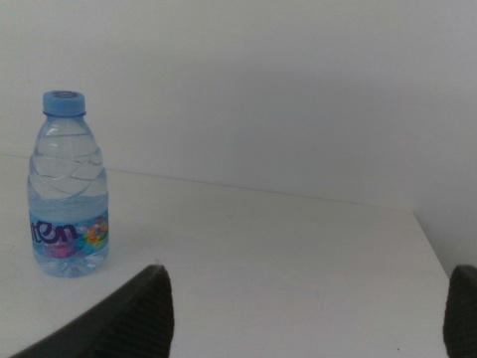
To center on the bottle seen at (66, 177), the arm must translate left.
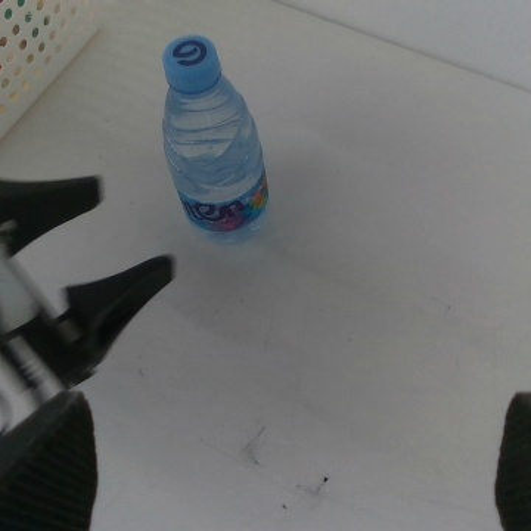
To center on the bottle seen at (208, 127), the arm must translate left.
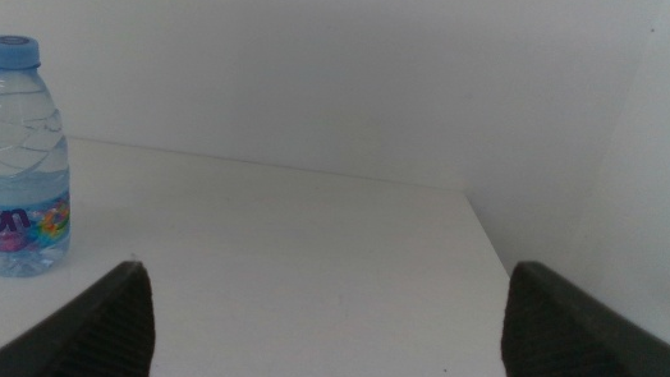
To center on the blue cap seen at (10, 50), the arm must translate left.
